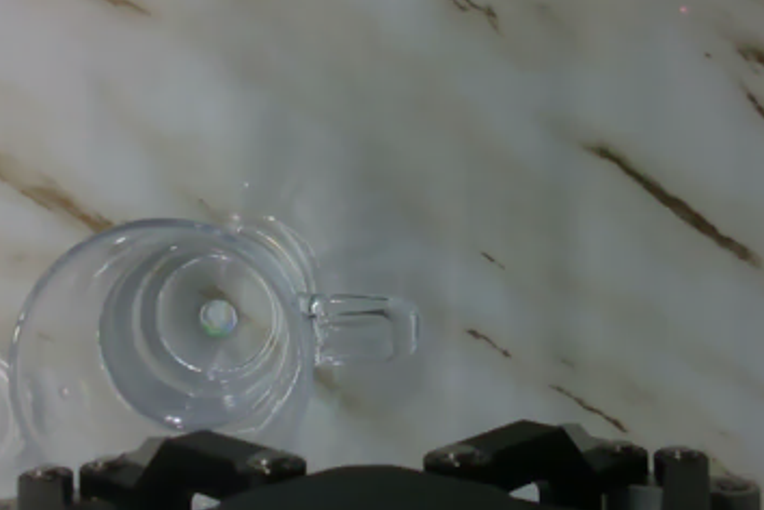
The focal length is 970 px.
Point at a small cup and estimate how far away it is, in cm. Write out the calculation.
Position in the image: (182, 327)
Endpoints: (10, 351), (414, 311)
Span in pixels = sqrt((414 - 10)^2 + (351 - 311)^2) = 406 px
Real span: about 17.6 cm
Distance from the camera = focal length * real span / span in pixels = 970 * 17.6 / 406 = 42.0 cm
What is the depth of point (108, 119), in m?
0.426
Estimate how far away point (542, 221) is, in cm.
42.8
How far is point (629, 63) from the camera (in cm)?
42.9
